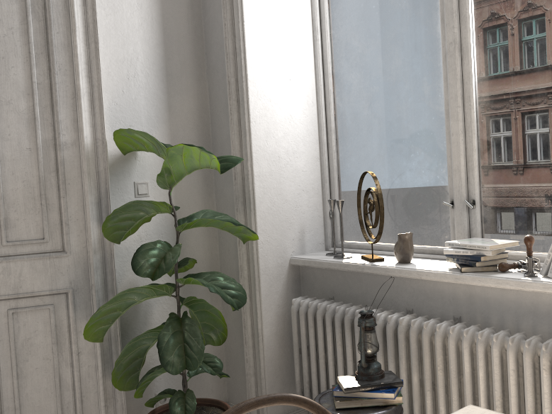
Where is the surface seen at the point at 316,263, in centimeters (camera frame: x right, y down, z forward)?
(20, 28, 314)

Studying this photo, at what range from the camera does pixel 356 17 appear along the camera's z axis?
10.5 feet

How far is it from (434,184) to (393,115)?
414mm

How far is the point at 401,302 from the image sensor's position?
2.82 m

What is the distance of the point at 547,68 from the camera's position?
243 cm

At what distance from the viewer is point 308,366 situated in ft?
10.6

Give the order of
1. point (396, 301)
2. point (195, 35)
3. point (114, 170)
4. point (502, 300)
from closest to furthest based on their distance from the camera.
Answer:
point (502, 300) → point (396, 301) → point (114, 170) → point (195, 35)

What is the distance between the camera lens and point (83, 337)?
3031mm

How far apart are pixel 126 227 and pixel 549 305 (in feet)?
6.07

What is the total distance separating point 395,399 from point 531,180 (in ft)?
3.43

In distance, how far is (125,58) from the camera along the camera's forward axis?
10.3ft

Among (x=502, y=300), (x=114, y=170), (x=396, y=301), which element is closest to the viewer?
(x=502, y=300)

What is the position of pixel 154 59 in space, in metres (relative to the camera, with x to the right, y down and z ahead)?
(-0.62, -0.75, 3.22)

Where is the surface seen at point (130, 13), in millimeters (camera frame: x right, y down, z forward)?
(-723, -961, 3141)

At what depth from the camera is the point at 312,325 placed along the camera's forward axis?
3.04 m

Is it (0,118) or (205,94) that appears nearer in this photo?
(0,118)

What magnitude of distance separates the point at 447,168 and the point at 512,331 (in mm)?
799

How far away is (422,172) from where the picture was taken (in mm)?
2956

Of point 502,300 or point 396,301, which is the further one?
point 396,301

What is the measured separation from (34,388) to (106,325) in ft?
1.68

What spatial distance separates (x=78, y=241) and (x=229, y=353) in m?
1.03

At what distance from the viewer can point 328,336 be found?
2946 millimetres

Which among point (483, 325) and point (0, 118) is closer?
point (483, 325)
